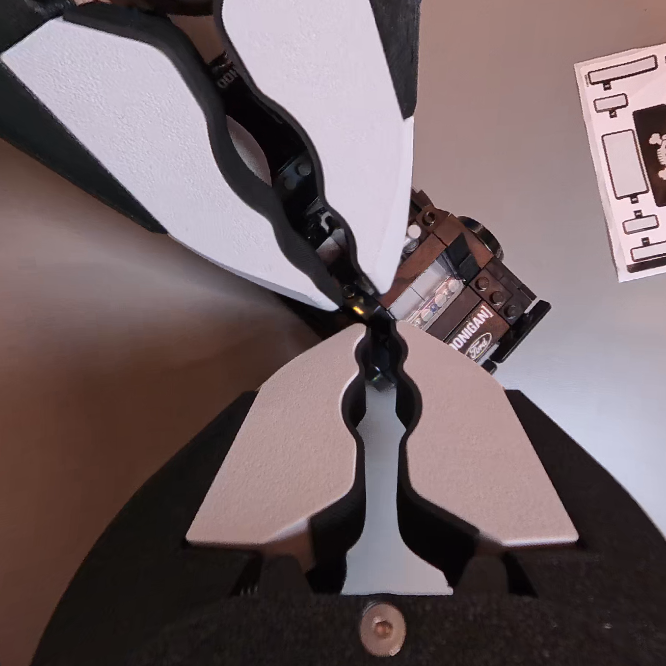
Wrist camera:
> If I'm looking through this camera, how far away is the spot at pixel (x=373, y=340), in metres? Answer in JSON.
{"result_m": 0.148}
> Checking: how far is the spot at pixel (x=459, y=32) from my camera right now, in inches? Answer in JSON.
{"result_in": 7.4}
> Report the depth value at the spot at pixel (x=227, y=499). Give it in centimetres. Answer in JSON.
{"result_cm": 7.2}
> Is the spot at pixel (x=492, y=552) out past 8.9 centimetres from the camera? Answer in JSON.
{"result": false}
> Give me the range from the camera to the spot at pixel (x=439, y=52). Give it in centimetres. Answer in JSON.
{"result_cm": 18.8}
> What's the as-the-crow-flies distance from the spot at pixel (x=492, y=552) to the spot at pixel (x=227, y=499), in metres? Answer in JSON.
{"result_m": 0.046}
